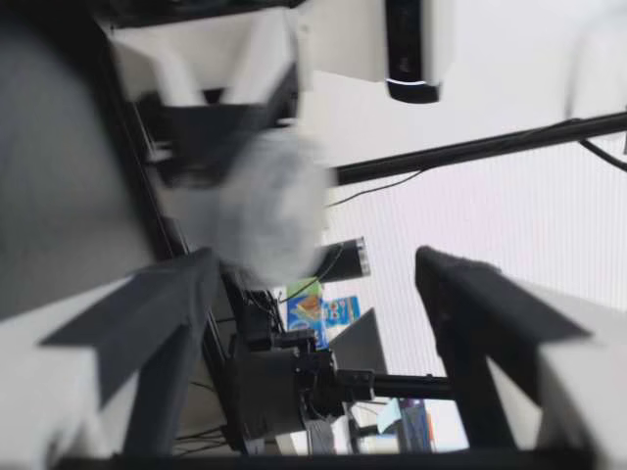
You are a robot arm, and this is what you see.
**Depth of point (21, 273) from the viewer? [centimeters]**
I'd estimate 34.3 cm.

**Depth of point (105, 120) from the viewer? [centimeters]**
I'd estimate 49.6 cm.

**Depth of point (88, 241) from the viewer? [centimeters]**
I'd estimate 42.9 cm.

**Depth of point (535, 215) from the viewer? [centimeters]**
I'd estimate 119.7 cm.

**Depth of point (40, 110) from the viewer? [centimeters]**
I'd estimate 39.7 cm.

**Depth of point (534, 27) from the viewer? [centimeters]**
I'd estimate 85.0 cm.

